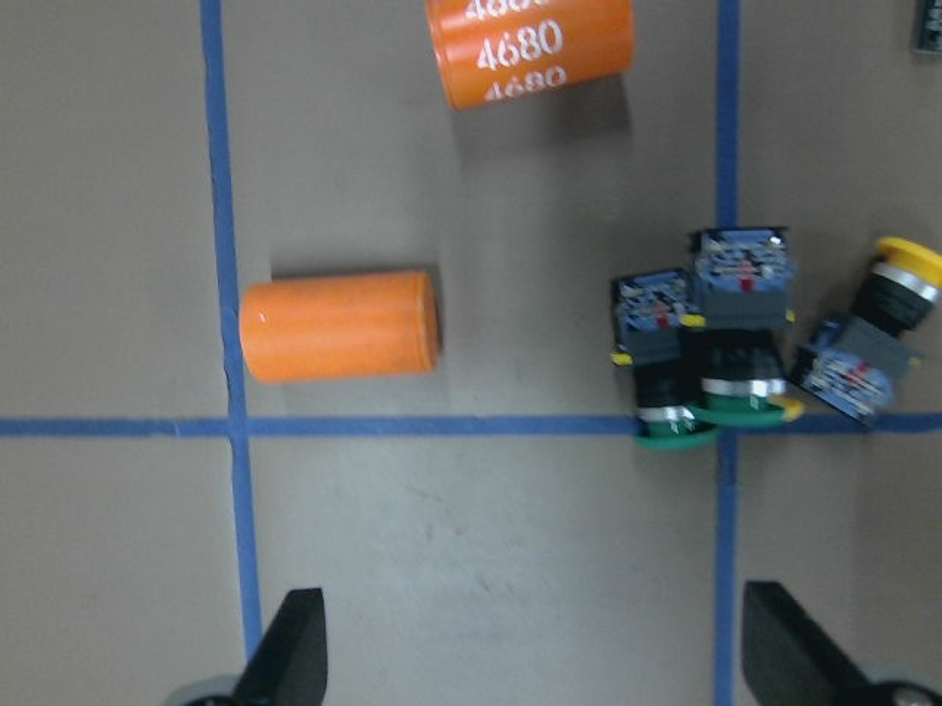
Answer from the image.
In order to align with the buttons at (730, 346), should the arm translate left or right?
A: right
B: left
A
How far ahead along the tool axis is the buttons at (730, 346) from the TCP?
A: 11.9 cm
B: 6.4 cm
A
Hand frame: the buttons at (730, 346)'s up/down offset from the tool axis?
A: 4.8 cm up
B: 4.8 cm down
A
